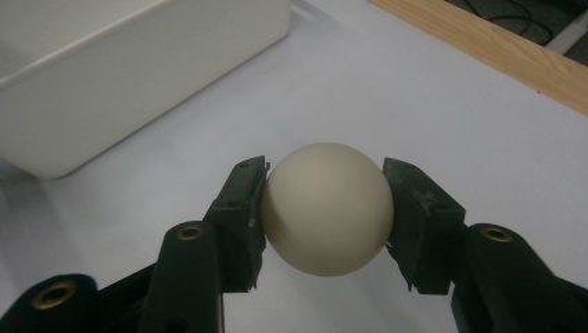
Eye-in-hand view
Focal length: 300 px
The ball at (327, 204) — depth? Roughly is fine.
3 in.

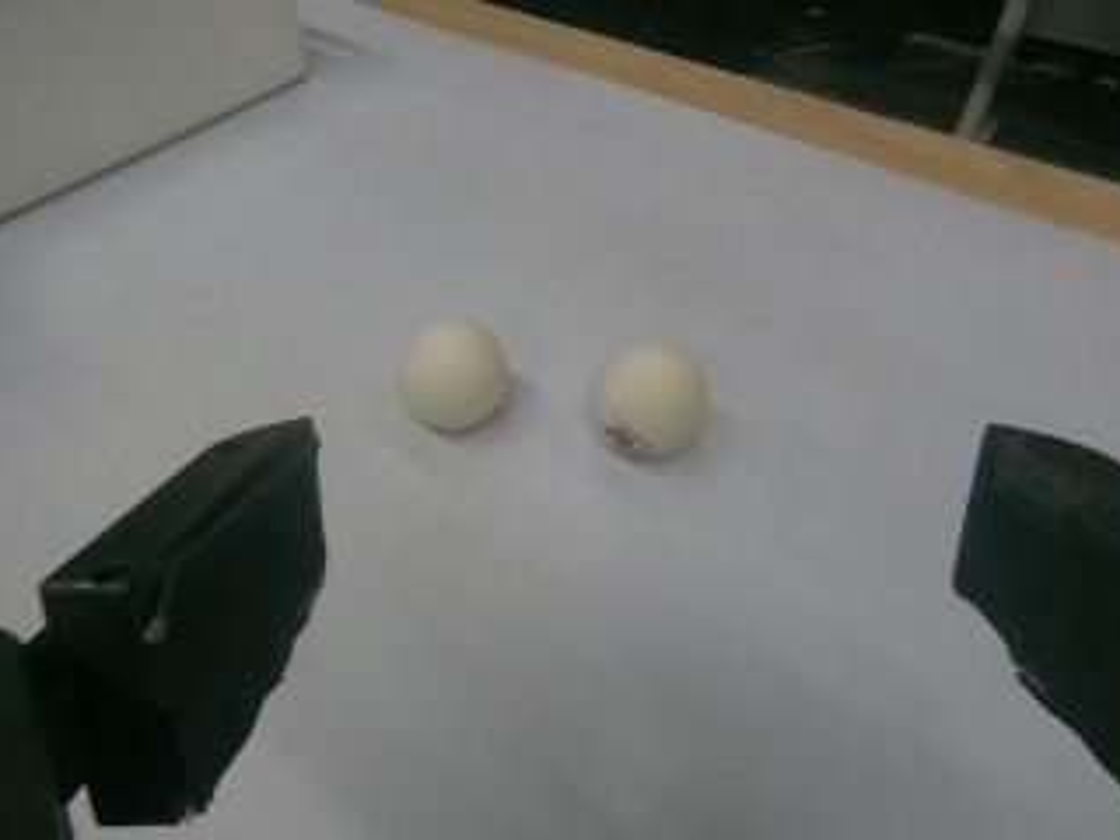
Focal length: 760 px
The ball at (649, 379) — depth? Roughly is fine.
10 in.

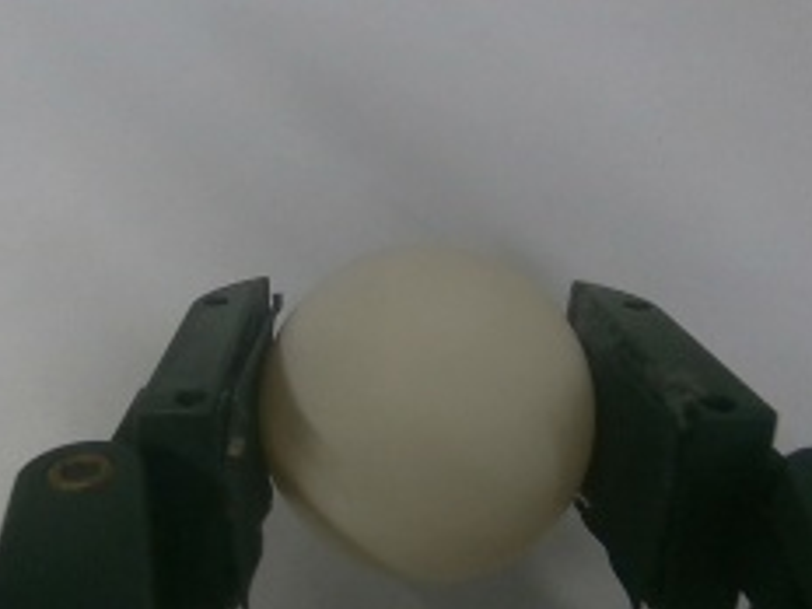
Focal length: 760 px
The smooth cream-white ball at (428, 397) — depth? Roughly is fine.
3 in.

